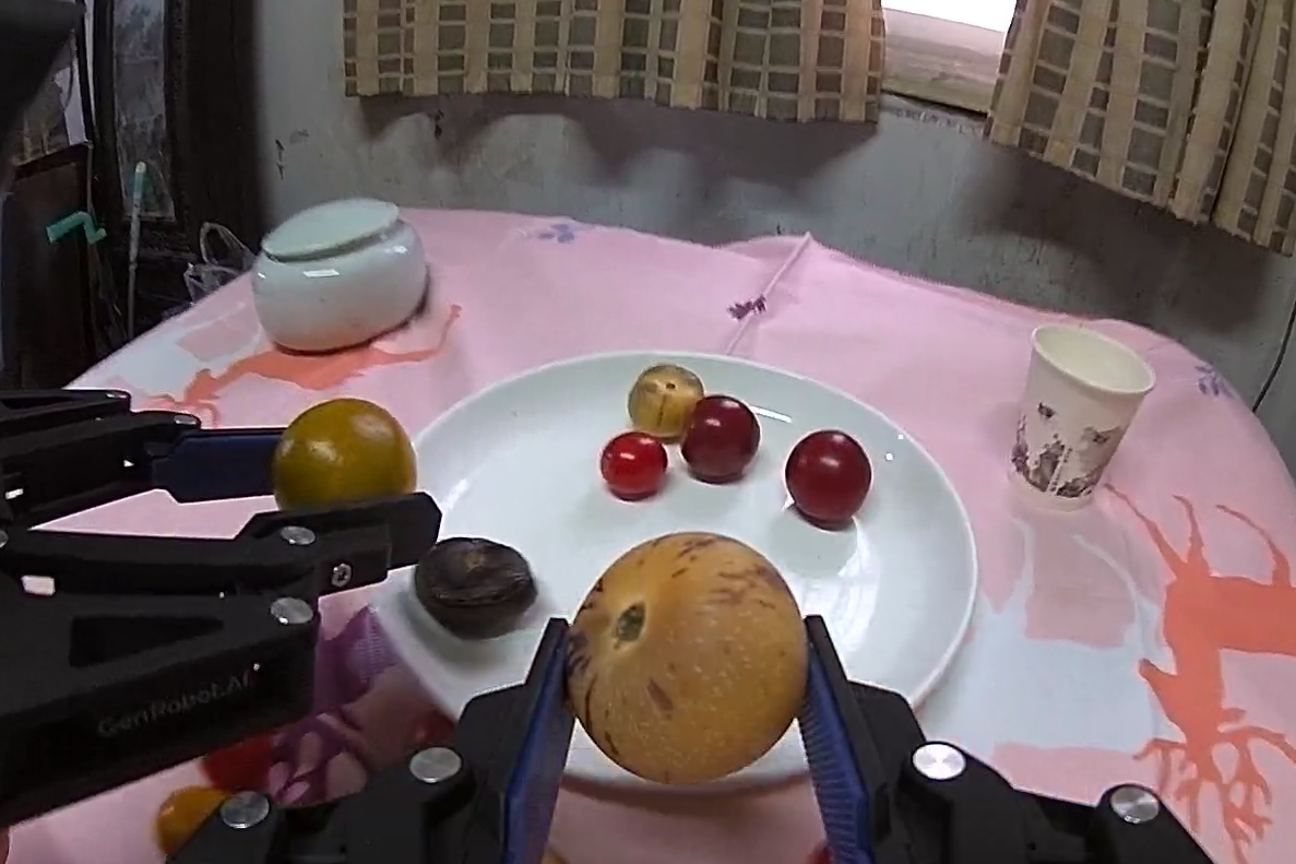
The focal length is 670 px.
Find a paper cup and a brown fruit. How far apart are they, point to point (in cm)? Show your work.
Paper cup: at (1071, 456), depth ≈ 30.5 cm
Brown fruit: at (689, 642), depth ≈ 9.3 cm
Difference in the image plane ≈ 19.8 cm
Depth difference = 30.5 − 9.3 = 21.2 cm
Straight-line distance = √(difference in the image plane² + depth difference²) = √(19.8² + 21.2²) = 29.0 cm
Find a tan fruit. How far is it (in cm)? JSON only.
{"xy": [665, 397], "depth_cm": 34.0}
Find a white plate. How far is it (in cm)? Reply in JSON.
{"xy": [508, 465], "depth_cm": 32.8}
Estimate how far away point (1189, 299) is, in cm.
79.1
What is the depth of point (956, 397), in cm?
39.8
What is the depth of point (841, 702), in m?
0.090
